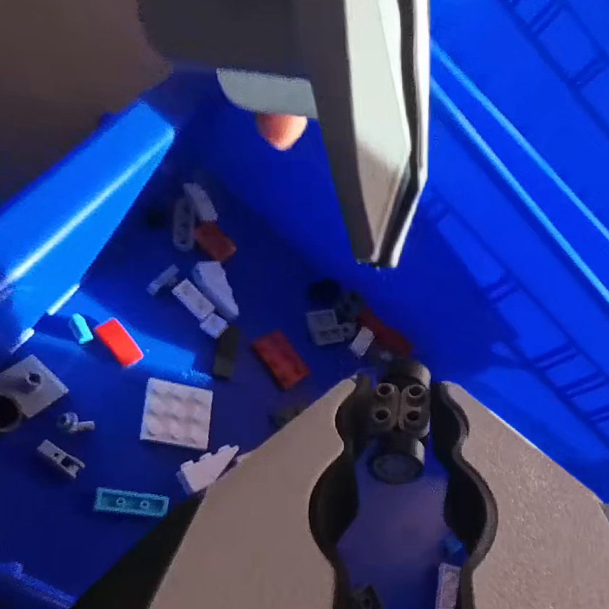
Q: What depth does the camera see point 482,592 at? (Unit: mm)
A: 69 millimetres.
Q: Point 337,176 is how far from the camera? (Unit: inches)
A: 5.6 inches.
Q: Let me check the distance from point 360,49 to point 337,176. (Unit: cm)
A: 2.4 centimetres.
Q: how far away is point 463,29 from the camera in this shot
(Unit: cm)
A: 43.0 centimetres.
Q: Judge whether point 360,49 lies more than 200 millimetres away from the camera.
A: No.
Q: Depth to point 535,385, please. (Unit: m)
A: 0.282 metres.
